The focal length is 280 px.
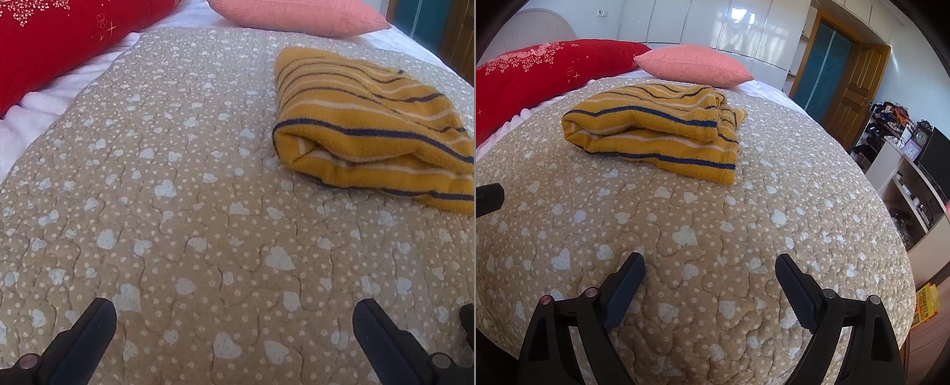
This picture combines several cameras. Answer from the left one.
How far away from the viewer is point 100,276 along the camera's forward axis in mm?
145

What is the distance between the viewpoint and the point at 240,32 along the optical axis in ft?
1.62

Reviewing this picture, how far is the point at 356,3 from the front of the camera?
1.435 ft

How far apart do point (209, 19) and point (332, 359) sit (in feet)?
2.67

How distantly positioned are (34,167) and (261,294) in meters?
0.23

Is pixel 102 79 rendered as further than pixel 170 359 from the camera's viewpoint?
Yes

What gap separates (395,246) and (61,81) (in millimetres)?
503

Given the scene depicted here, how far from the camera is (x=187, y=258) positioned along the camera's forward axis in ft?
0.53

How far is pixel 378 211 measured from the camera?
19.4 centimetres

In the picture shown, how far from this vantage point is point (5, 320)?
114 millimetres

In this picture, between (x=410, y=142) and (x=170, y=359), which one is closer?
(x=170, y=359)

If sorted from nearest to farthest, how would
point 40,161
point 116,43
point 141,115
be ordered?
point 40,161 < point 141,115 < point 116,43

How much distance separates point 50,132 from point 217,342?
0.906 ft

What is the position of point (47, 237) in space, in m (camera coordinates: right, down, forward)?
(-0.135, 0.029, 0.164)

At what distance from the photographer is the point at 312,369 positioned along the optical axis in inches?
4.57

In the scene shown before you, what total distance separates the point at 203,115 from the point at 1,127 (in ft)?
0.94

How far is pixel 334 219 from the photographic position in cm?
18.7

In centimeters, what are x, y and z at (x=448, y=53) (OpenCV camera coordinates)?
(236.2, -163.5, 219.9)

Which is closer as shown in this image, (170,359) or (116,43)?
(170,359)

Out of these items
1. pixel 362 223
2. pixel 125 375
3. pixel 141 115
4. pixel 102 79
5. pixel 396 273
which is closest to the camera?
pixel 125 375

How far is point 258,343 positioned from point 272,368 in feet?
0.05

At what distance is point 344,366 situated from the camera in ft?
0.38

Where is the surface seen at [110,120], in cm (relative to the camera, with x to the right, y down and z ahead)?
(-13.2, -7.9, 26.9)
